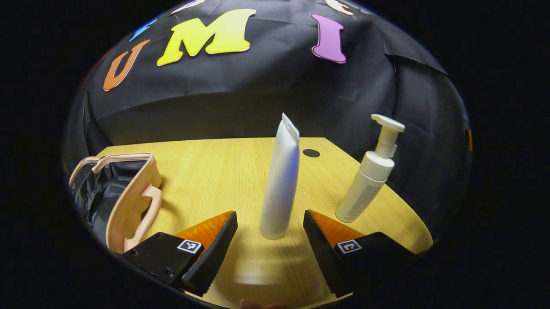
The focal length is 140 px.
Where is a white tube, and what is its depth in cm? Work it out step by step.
Position in the image: (281, 183)
Edge pixels: (268, 174), (297, 179)
Apparent size = √((297 - 268)² + (179 - 174)²) = 29 px
True size ≈ 2.3 cm
Distance from the camera = focal length × true size / apparent size = 140 × 2.3 / 29 = 11.1 cm
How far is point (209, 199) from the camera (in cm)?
19.6
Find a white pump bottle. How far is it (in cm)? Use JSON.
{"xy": [377, 164], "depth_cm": 11.5}
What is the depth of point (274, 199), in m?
0.109
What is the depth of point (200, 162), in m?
0.295
